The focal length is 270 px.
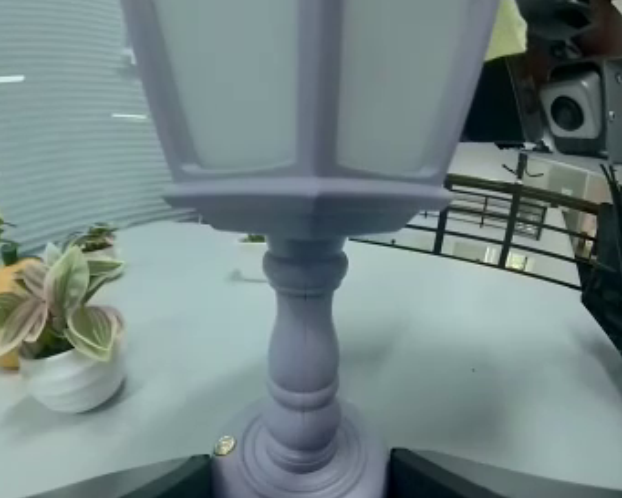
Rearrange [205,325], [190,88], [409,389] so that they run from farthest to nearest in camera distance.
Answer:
[205,325], [409,389], [190,88]

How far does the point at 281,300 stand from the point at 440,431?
12.6 centimetres

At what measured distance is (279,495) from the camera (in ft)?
0.194

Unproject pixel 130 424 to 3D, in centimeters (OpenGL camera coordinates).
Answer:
(-9.6, -8.7, -10.7)

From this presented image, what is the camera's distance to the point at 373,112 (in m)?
0.041

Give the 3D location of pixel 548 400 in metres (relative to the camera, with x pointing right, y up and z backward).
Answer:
(0.163, -0.091, -0.133)

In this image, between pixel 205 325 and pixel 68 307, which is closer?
pixel 68 307

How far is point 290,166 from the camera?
0.136 ft

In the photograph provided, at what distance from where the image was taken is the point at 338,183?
0.138 feet

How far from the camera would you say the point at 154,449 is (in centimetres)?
9.5

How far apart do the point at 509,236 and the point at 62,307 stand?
5.934 ft

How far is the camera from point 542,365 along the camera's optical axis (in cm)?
16.9

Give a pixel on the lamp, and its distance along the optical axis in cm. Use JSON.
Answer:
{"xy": [303, 70], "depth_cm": 3.6}

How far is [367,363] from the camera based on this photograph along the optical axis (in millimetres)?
172

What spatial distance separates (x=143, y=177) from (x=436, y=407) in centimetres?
94.6

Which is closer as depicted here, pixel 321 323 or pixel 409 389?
pixel 321 323

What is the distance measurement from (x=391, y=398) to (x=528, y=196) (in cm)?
167.2

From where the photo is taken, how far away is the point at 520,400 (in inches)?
5.31
